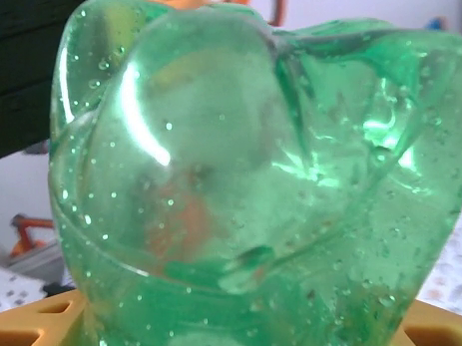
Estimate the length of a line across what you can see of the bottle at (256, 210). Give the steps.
Physical span ~ 6.6 cm
Endpoints: (51, 196), (455, 224)
Span in pixels = sqrt((455 - 51)**2 + (224 - 196)**2) = 405 px
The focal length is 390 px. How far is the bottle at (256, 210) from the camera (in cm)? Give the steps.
Depth = focal length * physical span / span in pixels = 390 * 6.6 / 405 = 6.4 cm
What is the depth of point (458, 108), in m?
0.06
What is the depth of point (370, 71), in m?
0.06
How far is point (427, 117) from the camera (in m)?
0.06
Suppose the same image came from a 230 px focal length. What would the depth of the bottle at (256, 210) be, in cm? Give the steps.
Depth = focal length * physical span / span in pixels = 230 * 6.6 / 405 = 3.7 cm
